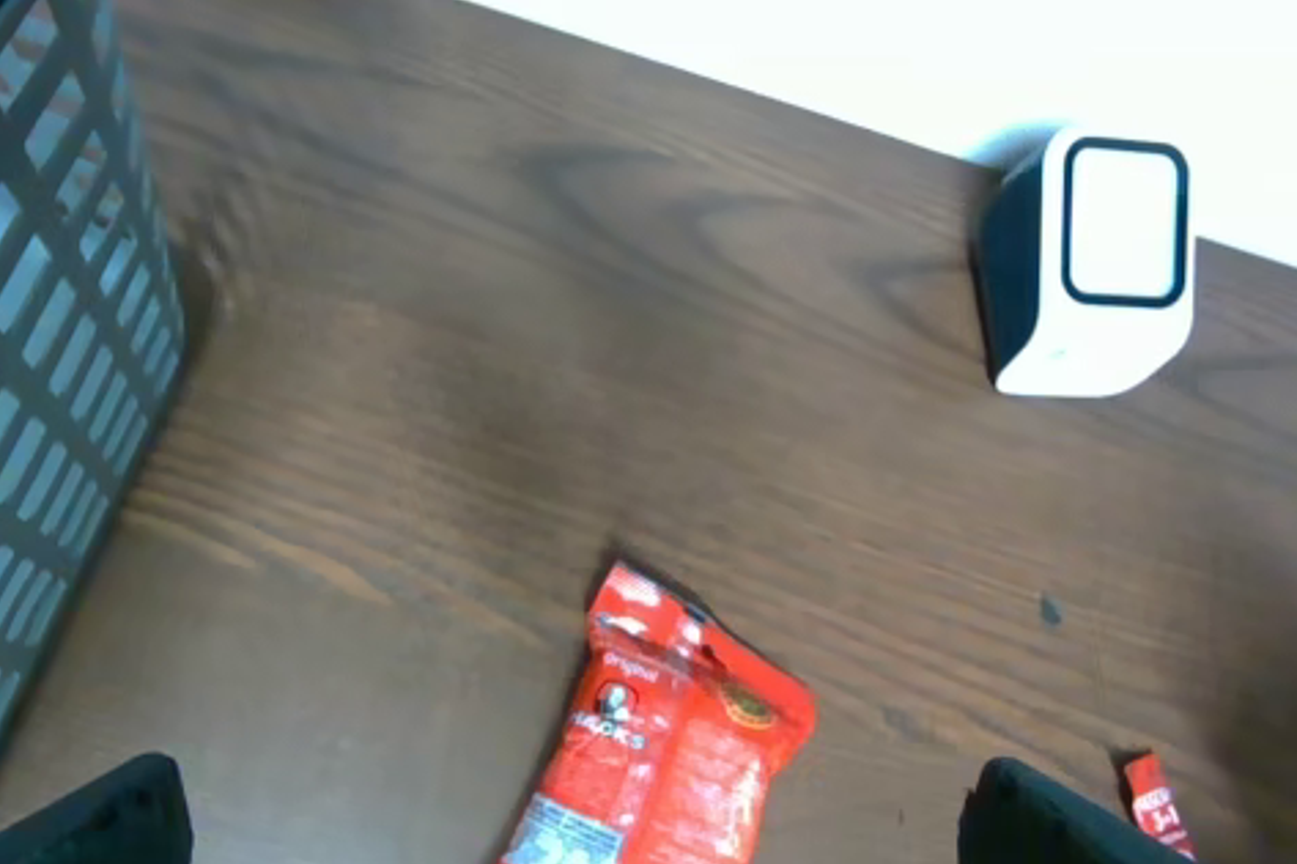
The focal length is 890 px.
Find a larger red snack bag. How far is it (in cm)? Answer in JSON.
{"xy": [651, 807], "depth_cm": 36.9}
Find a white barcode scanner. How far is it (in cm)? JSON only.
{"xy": [1089, 259], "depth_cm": 44.6}
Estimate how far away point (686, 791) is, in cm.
37.3
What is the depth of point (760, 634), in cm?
43.6
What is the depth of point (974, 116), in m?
0.517
